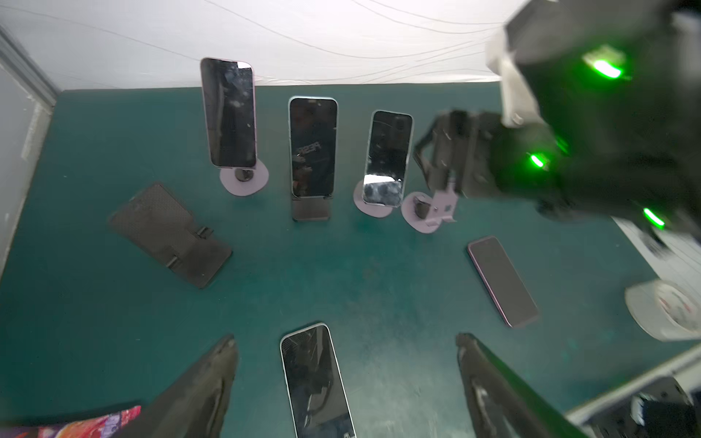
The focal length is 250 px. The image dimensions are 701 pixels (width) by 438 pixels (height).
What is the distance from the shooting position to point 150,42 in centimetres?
47.5

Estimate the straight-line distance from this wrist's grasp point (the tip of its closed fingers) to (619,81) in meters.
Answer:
0.145

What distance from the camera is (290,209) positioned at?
17.86 inches

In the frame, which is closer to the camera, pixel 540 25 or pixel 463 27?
pixel 540 25

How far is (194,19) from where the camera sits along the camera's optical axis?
0.461m

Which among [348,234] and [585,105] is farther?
[348,234]

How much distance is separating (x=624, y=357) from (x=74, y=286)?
2.882 feet

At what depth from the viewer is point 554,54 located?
10.3 cm

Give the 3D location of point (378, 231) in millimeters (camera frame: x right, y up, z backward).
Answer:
(62, -36, -464)

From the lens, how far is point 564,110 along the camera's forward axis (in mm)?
114

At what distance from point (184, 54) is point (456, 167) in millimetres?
583

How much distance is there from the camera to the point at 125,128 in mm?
475

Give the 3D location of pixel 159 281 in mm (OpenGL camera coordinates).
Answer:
(-277, -98, -364)

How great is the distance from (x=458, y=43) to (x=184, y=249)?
755 millimetres

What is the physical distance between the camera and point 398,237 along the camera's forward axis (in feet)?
1.526

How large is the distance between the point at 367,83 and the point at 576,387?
0.718m

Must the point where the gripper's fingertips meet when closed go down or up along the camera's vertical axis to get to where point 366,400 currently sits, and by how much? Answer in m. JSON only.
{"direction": "down", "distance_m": 0.194}

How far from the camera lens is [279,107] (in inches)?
22.33

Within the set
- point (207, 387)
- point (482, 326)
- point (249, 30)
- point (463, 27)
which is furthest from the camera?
point (463, 27)

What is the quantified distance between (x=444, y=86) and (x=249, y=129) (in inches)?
23.21

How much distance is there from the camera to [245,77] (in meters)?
0.359

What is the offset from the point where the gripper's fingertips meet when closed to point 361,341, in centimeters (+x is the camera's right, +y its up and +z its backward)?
(2.4, -13.4, -27.8)

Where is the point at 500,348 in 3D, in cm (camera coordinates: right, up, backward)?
(25.1, -21.0, -40.0)

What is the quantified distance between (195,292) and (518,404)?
0.408 meters

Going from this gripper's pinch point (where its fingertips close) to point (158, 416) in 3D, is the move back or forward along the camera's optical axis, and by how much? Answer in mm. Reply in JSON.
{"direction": "back", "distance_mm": 35}

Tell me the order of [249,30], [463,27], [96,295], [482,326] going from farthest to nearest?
1. [463,27]
2. [249,30]
3. [482,326]
4. [96,295]

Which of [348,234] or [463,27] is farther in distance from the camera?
[463,27]
